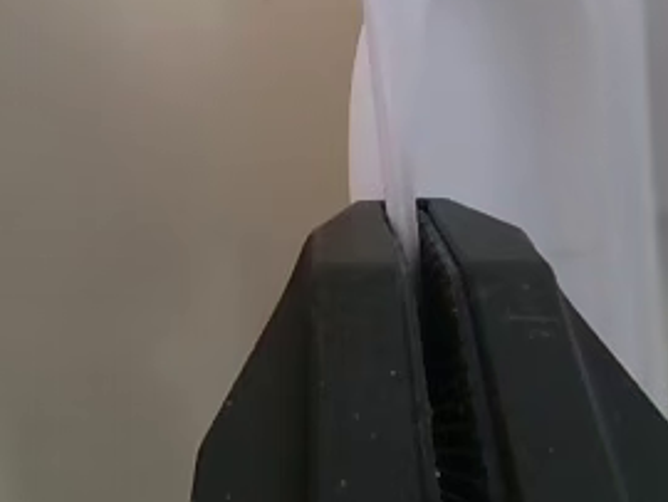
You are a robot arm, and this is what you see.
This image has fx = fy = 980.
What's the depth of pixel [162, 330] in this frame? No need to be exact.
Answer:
about 11 cm
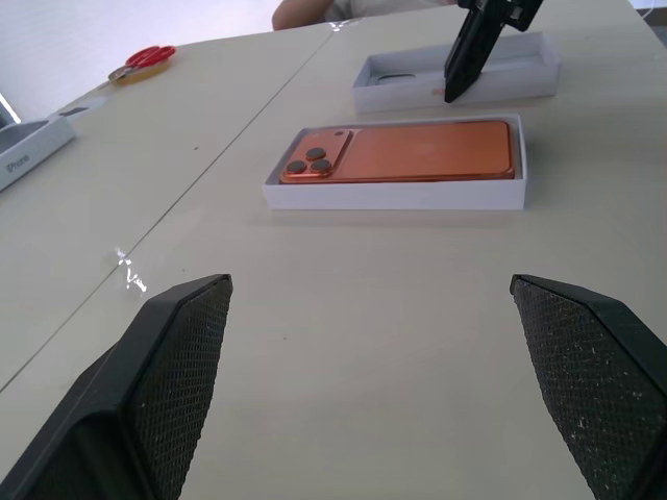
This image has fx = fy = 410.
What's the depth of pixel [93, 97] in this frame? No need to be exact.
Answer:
about 68 cm
